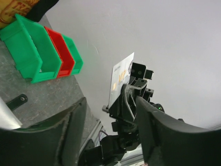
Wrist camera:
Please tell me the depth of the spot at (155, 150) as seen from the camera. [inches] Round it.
3 in
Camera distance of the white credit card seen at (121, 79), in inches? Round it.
7 in
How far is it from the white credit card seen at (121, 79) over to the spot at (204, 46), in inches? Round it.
27 in
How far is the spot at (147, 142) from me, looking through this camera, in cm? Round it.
10 cm
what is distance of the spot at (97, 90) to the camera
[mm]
766 mm
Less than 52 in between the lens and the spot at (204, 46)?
Yes
